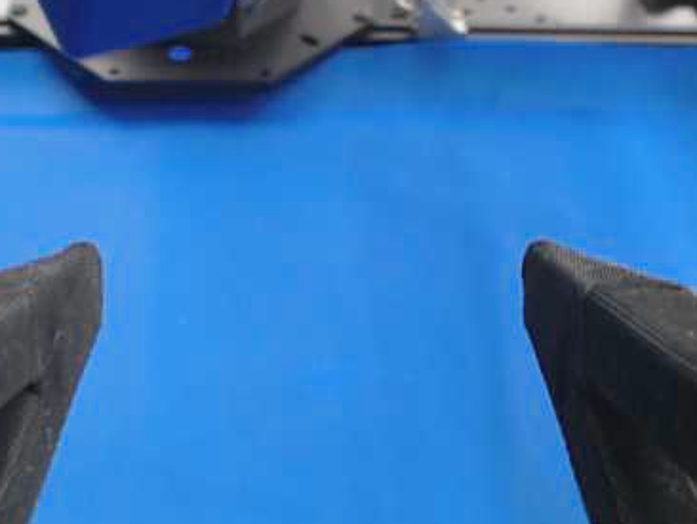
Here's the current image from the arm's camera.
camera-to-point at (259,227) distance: 57 cm
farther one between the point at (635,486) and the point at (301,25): the point at (301,25)
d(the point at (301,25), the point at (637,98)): 18 cm
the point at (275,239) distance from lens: 57 cm
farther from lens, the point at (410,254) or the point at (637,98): the point at (637,98)
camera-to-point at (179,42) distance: 63 cm
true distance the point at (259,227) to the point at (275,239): 1 cm
